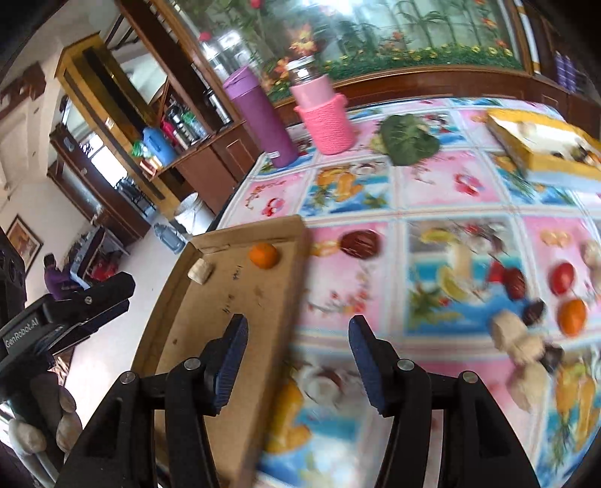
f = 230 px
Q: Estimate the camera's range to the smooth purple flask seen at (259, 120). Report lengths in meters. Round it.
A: About 0.37 m.
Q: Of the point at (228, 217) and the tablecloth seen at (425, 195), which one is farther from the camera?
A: The point at (228, 217).
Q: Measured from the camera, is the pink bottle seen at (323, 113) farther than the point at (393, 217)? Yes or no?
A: Yes.
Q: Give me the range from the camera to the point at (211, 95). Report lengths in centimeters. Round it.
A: About 115 cm.
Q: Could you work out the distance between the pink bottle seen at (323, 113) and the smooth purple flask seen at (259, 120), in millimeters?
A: About 124 mm.
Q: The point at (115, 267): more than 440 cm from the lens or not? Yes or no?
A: No.
